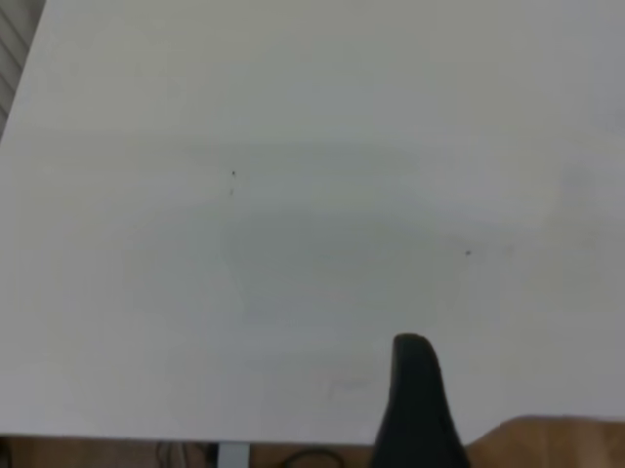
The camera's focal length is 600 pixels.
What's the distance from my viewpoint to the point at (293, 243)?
39.6 centimetres
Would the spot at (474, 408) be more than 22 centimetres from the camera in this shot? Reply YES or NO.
YES
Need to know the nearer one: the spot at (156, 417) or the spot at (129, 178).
the spot at (156, 417)
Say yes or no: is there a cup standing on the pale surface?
No, there's no cup.
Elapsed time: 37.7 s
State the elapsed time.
37.7 s
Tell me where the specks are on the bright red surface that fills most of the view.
The surface is not red but white or pale grey, with small dark specks left of centre and on the right.
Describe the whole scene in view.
A plain, pale flat surface fills most of the view, with a few small dark specks on it. A dark, rounded finger-like shape pokes up from the bottom edge, right of centre. Beneath the surface's lower edge there is a brown area with a pale upright piece and what looks like a dark cable.
